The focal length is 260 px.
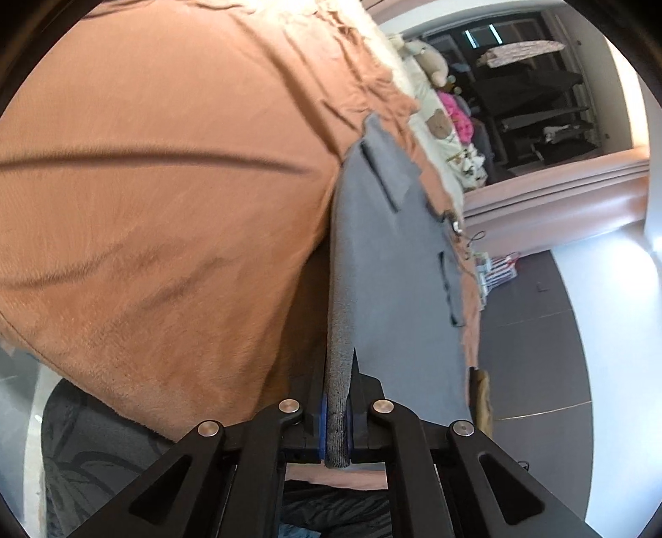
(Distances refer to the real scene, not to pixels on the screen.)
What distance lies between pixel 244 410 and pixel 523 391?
175.8cm

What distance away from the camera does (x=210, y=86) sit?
0.168 m

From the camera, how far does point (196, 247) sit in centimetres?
13.2

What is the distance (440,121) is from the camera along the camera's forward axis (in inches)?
54.55

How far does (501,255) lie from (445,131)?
1091mm

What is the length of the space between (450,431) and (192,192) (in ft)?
0.559

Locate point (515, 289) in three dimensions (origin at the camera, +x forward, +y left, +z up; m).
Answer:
(1.684, -1.472, -0.139)

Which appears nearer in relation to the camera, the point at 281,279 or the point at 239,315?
the point at 239,315

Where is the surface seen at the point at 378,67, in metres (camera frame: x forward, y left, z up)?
(0.700, -0.162, 0.712)

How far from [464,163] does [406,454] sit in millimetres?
1910

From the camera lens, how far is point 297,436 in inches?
2.59

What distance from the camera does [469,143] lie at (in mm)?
1487

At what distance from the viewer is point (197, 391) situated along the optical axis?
0.110 metres

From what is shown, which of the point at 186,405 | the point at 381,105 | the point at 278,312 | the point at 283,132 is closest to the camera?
the point at 186,405

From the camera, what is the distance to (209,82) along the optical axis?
16.7 centimetres

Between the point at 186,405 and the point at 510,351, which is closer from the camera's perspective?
the point at 186,405

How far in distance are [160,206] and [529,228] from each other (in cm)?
219.3

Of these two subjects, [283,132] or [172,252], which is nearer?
[172,252]

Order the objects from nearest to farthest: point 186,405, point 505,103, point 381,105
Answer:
point 186,405
point 381,105
point 505,103

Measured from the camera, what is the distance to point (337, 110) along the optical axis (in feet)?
1.217

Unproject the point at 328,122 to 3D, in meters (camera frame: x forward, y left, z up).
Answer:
(0.325, 0.003, 0.207)

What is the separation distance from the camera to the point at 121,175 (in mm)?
99

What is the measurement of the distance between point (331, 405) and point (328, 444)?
0.015 meters
